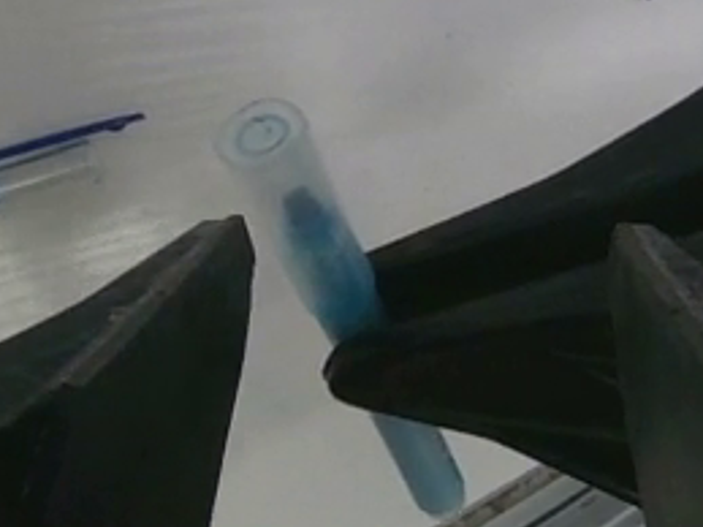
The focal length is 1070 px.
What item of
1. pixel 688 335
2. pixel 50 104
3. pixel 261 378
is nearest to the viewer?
pixel 688 335

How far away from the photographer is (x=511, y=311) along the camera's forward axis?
0.164m

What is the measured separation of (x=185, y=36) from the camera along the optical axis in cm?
26.2

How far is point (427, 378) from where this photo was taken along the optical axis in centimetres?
17.3

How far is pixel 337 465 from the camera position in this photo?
32.0 cm

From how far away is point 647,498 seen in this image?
12.3 centimetres

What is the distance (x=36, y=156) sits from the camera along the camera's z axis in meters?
0.244

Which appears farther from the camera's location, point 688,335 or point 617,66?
point 617,66

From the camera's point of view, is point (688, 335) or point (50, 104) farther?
point (50, 104)

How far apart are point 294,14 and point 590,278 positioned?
5.74 inches

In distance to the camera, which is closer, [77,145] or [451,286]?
[451,286]

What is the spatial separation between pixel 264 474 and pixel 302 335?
3.9 centimetres

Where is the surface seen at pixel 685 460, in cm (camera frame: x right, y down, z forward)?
(3.2, 1.8, 10.0)

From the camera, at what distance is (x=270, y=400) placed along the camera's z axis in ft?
0.984

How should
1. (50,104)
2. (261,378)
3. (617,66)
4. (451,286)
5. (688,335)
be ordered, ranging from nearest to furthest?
(688,335) < (451,286) < (50,104) < (261,378) < (617,66)

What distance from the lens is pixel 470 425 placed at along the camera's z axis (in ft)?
0.593

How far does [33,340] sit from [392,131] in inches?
8.32

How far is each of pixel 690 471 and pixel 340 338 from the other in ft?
0.277

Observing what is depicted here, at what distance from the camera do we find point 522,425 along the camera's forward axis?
179mm

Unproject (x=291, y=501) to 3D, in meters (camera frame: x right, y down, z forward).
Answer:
(-0.016, 0.066, 0.312)

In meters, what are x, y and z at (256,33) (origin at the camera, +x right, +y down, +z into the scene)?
(-0.024, -0.059, 0.273)

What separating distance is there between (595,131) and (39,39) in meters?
0.197

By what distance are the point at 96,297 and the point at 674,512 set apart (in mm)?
64
